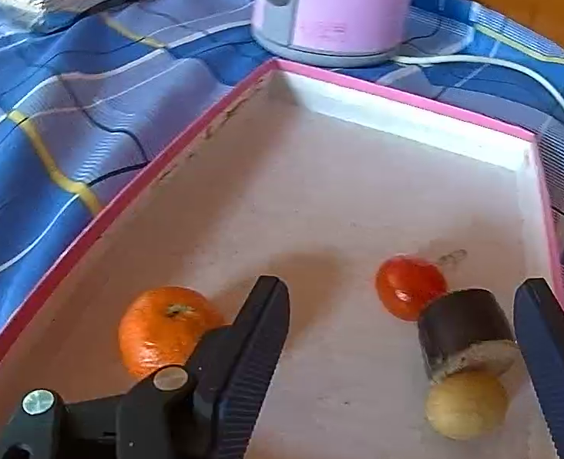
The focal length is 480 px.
* **the point at <458, 211> range from camera (cm):** 25.6
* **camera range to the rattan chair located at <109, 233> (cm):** Not found.
* **mandarin (x, y):** <162, 329>
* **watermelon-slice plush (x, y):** Not in frame.
* **more distant of the pink-rimmed tray located at <404, 106> / the point at <217, 32>:** point at <217, 32>
* **the small tomato depth estimate (cm):** 18.6
